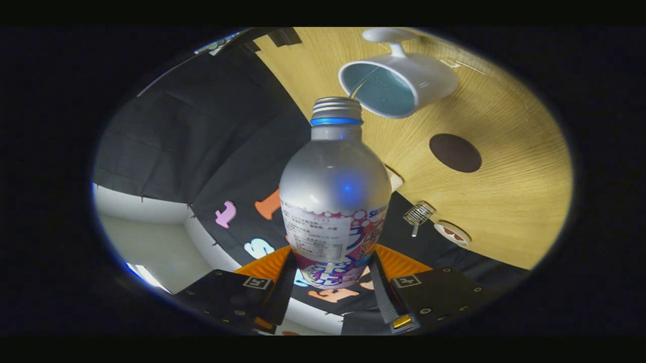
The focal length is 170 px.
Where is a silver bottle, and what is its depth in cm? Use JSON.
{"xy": [335, 183], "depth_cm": 7.4}
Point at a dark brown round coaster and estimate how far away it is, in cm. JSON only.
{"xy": [454, 152], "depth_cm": 16.2}
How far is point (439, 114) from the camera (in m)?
0.134
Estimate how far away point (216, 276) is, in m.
0.068
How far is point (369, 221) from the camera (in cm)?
8.3
